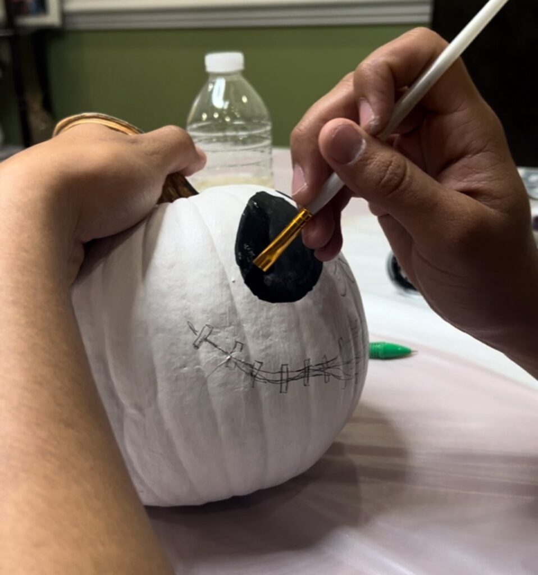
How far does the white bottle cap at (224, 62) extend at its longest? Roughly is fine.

around 0.03 m

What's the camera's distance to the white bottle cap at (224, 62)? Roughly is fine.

around 0.83 m

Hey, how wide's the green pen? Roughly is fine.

around 0.01 m

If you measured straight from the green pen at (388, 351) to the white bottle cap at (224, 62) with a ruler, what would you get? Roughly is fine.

around 0.32 m

